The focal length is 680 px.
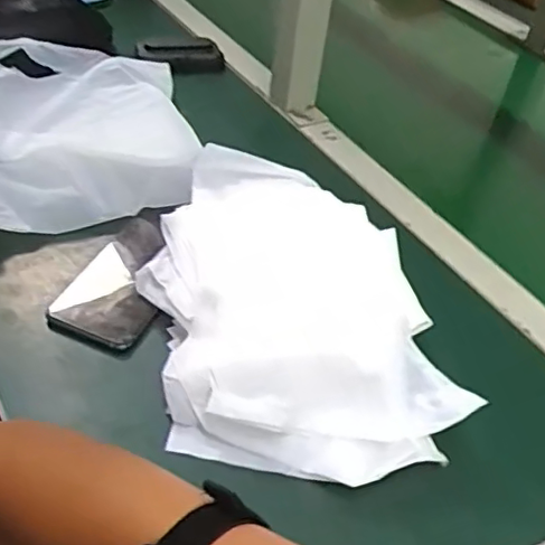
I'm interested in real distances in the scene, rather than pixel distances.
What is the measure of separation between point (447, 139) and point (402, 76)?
0.527ft

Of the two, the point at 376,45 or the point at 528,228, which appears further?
the point at 376,45

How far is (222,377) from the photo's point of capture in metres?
0.462

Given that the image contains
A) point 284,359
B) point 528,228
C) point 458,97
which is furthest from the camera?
point 458,97

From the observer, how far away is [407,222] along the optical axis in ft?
2.257

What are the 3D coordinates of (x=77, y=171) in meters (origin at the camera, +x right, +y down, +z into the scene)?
(-0.181, -0.093, 0.629)

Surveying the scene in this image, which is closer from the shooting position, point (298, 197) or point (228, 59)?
point (298, 197)

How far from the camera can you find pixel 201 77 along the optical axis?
0.847 metres

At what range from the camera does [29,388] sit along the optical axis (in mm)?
496

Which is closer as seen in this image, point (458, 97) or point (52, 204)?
point (52, 204)

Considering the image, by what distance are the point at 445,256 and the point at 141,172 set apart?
302 mm

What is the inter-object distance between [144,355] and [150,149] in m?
0.233

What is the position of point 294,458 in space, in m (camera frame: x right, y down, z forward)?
(0.015, 0.126, 0.458)

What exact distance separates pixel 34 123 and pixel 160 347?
30.8cm

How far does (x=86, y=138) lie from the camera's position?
0.686m

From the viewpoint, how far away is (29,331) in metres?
0.525

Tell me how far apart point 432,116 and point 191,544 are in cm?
127.2

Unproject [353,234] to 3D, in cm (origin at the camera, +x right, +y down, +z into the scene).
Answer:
(7.0, -3.3, 59.3)

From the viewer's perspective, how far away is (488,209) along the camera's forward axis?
1.142m

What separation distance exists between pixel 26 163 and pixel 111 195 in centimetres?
8.9

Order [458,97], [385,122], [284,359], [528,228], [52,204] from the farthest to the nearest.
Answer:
1. [385,122]
2. [458,97]
3. [528,228]
4. [52,204]
5. [284,359]

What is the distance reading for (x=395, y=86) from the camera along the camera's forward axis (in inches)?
57.65

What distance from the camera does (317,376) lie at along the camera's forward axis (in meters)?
0.466
